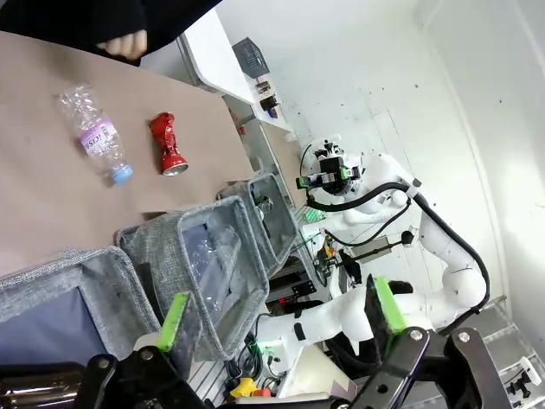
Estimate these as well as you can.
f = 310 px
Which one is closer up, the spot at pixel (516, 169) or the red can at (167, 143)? the red can at (167, 143)
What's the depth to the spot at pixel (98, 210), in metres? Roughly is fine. around 0.40 metres
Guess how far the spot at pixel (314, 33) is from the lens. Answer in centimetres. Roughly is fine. around 294 centimetres
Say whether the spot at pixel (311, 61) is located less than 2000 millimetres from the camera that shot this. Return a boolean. false
